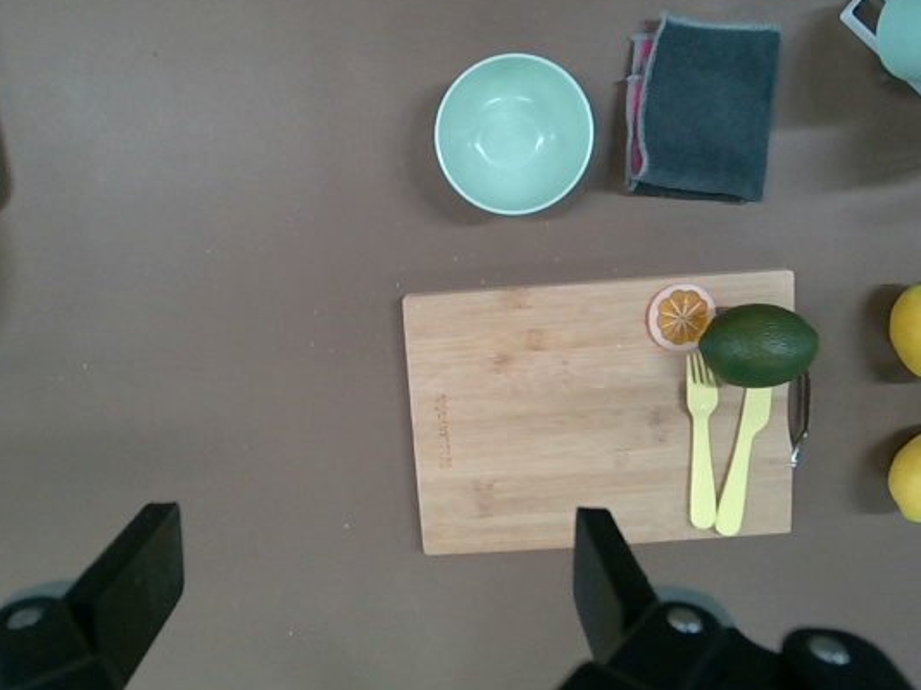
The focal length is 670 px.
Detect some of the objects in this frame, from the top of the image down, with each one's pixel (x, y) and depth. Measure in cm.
1. light teal cup: [514, 131], 54.3 cm
2. dark teal cloth: [702, 131], 53.3 cm
3. orange slice: [680, 314], 55.9 cm
4. green avocado: [747, 345], 51.0 cm
5. yellow fork: [702, 395], 56.5 cm
6. wooden cutting board: [532, 406], 57.9 cm
7. yellow knife: [756, 406], 57.1 cm

